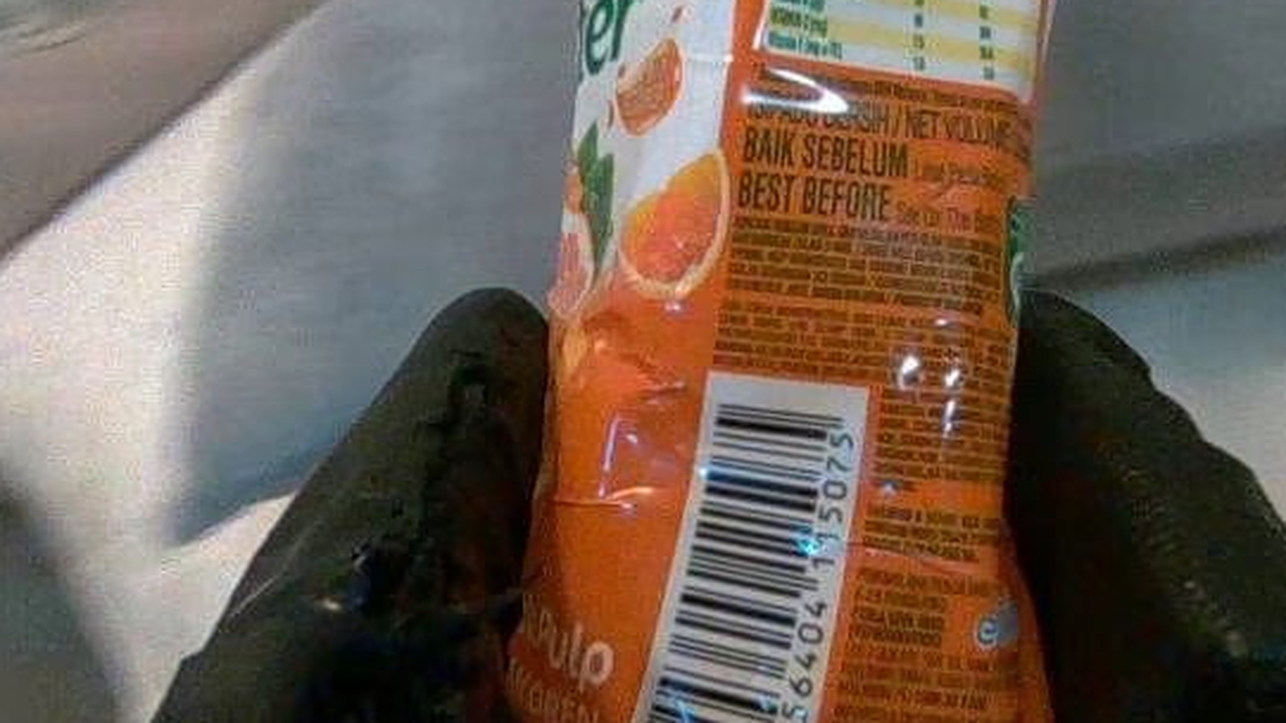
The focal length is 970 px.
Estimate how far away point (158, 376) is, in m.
0.25
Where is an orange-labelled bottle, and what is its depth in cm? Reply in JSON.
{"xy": [828, 205], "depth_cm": 7.1}
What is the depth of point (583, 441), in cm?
7.4
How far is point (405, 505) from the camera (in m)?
0.07
